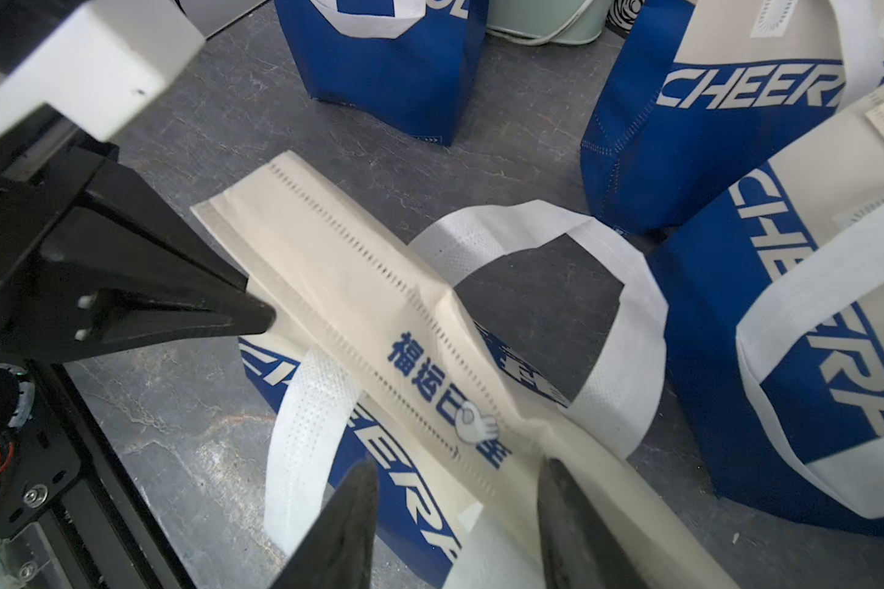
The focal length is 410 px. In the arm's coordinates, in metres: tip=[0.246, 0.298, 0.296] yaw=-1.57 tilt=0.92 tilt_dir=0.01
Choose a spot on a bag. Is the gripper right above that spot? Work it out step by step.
Bag: pixel (758, 43)
Where the gripper would land: (463, 466)
Offset right in the picture ≈ 0.192 m
Offset up in the picture ≈ 0.232 m
Picture right, in the arm's axes = (cos(yaw), sin(yaw)) = (cos(-1.57), sin(-1.57)) = (0.001, -1.000)
Picture up, in the arm's axes = (-sin(yaw), cos(yaw)) = (1.000, 0.001)
Move = offset right × picture right + offset up × picture up = 0.192 × (0.001, -1.000) + 0.232 × (1.000, 0.001) = (0.232, -0.192) m
Target = tip + move = (0.246, 0.298) + (0.232, -0.192) = (0.478, 0.106) m
Distance to move = √(0.232² + (-0.192)²) = 0.301 m
Lined up (within 0.02 m)? 0.301 ≥ 0.02, so no
